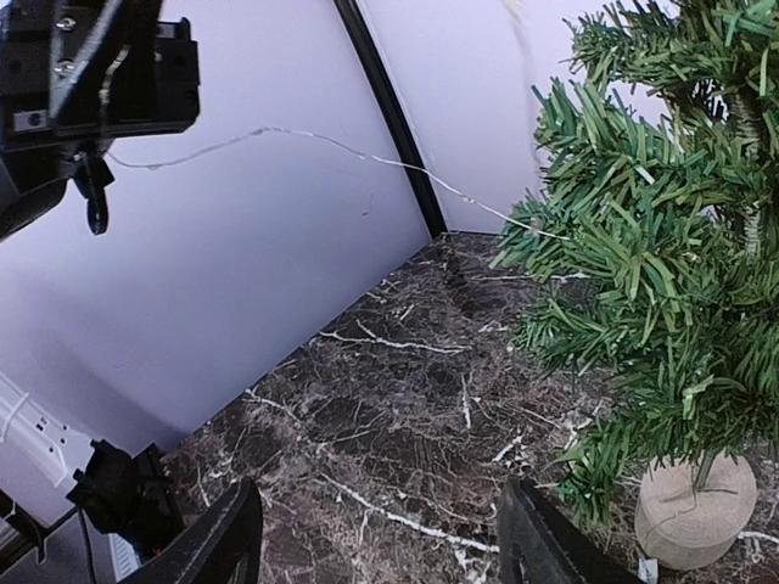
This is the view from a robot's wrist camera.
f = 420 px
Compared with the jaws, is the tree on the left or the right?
right

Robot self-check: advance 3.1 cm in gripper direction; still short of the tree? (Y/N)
Y

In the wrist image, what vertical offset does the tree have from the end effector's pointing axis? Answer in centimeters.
up by 6.3

